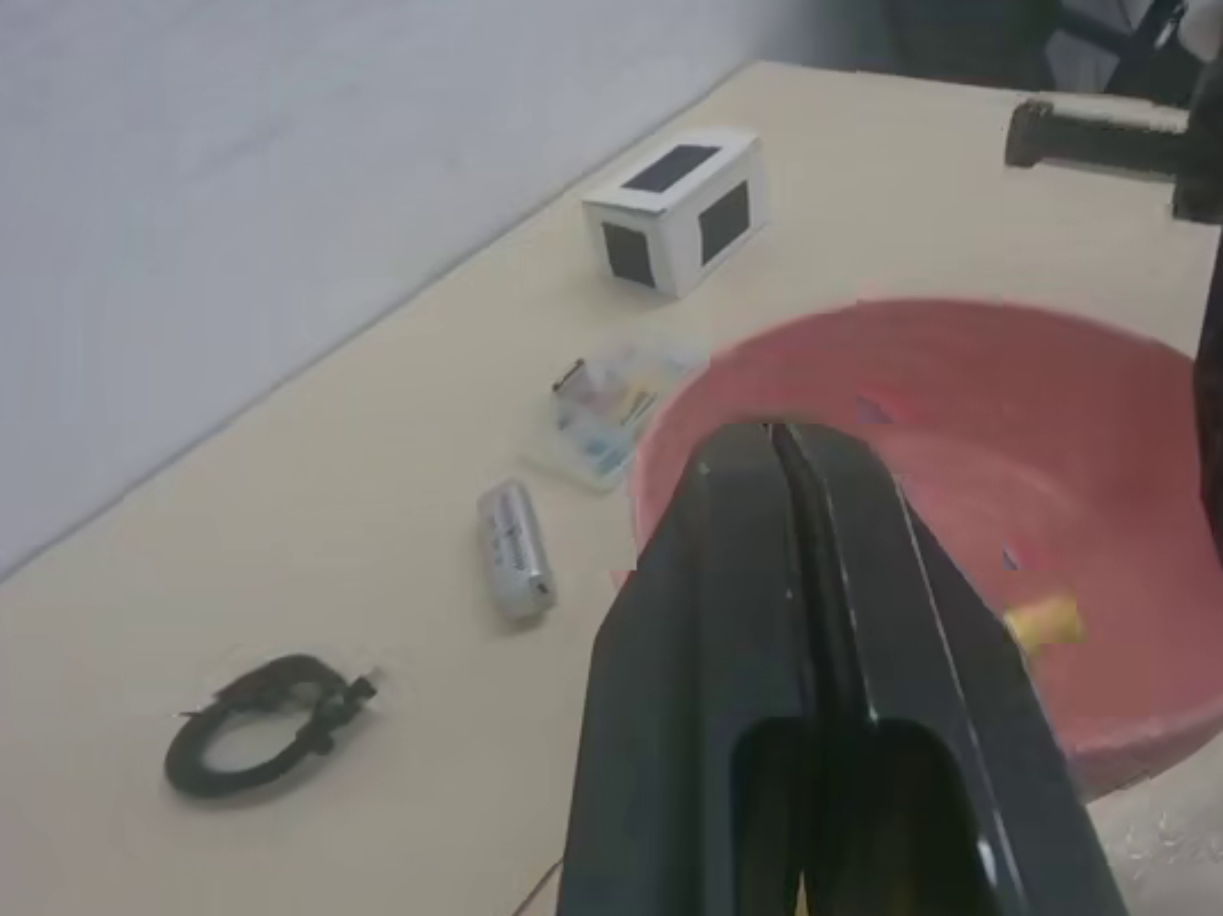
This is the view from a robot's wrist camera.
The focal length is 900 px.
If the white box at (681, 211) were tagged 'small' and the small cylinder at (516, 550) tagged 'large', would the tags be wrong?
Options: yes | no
yes
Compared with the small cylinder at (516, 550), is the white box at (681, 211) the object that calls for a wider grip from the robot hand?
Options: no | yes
yes
